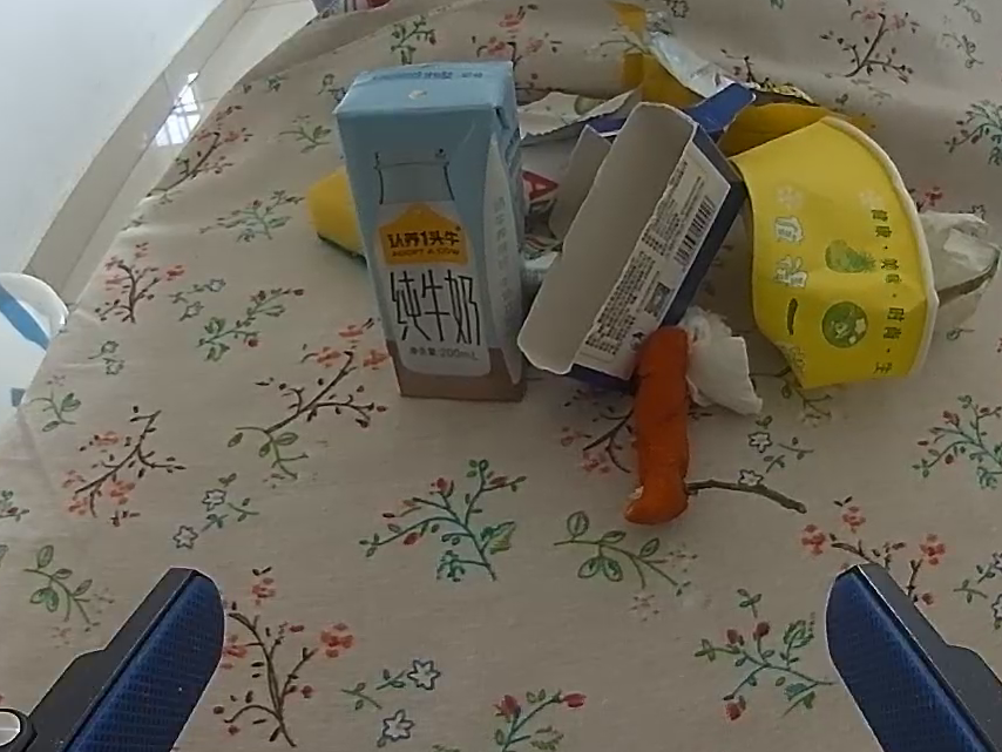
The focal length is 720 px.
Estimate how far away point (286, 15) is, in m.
1.574
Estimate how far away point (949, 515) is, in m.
0.226
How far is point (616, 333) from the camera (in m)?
0.235
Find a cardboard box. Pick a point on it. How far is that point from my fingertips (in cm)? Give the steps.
Where the fingertips would meet: at (535, 565), depth ≈ 12.9 cm
Cardboard box: at (430, 136), depth ≈ 19.4 cm
Ahead = object depth − fingertip depth = 19.4 − 12.9 = 6.5 cm
Right of the fingertips ≈ -2.9 cm
Down from the fingertips ≈ -10.1 cm
Total distance = √(ahead² + right² + down²) = √(6.5² + (-2.9)² + (-10.1)²) = 12.4 cm
